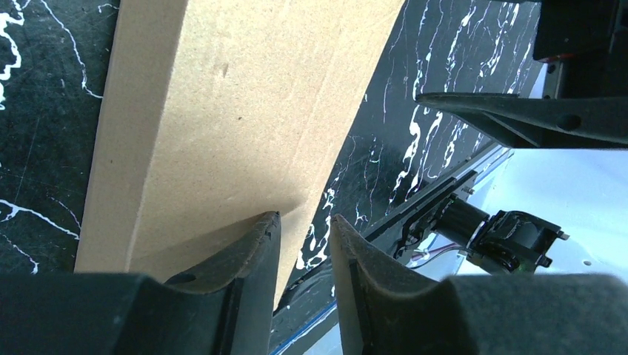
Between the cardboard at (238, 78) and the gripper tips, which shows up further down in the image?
The gripper tips.
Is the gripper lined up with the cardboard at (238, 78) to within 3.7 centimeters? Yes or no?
No.
